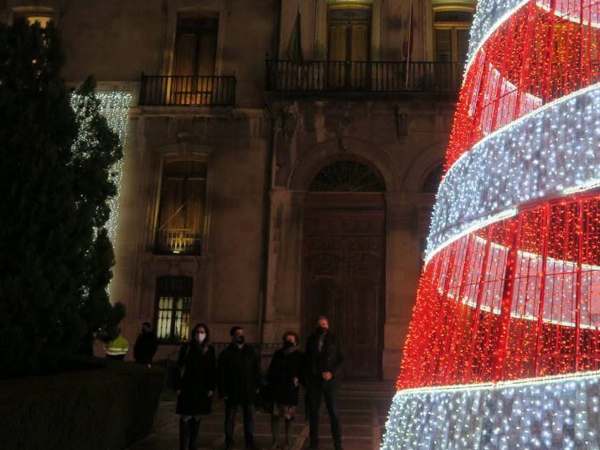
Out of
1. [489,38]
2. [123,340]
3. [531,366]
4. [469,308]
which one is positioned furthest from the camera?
[123,340]

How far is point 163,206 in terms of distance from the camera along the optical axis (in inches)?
586

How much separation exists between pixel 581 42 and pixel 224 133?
11954 mm

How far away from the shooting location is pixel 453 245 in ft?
12.2

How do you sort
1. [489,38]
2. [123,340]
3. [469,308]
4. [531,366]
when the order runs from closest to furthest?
[531,366], [489,38], [469,308], [123,340]

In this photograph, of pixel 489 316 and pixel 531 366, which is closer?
pixel 531 366

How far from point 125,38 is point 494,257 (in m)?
13.1

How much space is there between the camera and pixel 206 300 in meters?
13.9

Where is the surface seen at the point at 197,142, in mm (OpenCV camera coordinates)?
(-2481, -2030, 14713)

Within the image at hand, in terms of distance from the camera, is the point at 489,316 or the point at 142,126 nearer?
the point at 489,316

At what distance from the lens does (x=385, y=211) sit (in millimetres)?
13821

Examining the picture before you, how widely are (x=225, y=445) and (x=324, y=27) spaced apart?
10.8 meters

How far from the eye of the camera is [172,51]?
15514mm

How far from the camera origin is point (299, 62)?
1356cm

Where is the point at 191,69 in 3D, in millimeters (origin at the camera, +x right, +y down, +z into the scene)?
(-2784, -4039, 15560)

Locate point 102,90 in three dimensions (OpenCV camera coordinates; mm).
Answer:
(-4891, -3354, 15230)

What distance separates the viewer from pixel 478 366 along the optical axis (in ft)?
10.7

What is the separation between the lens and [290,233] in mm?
13850

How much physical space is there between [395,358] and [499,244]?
29.0 feet

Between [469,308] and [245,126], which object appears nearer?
[469,308]

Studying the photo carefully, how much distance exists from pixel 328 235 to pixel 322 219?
43cm

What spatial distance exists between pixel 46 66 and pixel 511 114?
19.4ft

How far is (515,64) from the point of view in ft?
13.0
